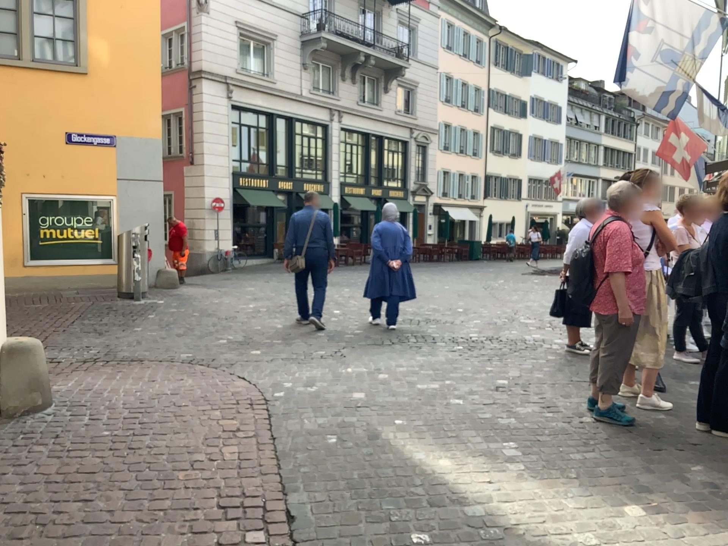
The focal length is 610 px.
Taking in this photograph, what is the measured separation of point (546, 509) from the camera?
9.22 feet

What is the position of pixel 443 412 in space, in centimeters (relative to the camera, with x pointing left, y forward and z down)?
(-59, 418, 95)

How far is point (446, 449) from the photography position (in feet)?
11.6

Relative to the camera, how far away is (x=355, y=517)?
9.15ft

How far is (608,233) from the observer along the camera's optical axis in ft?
12.7

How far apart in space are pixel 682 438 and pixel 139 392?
3.70m

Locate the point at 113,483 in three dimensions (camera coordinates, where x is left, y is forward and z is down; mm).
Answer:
(1234, 3084, 1062)

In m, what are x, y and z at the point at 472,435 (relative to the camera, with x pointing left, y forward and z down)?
(-0.70, 3.75, 0.99)

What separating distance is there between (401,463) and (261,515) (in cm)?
88

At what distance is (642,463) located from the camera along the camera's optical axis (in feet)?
10.8

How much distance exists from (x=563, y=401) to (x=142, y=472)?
9.32ft

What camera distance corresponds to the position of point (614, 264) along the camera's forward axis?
386 cm

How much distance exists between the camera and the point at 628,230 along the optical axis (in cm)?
388

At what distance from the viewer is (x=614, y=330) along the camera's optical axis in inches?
155

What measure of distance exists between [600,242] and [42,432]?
3690 millimetres

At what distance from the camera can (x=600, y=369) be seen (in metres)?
4.06
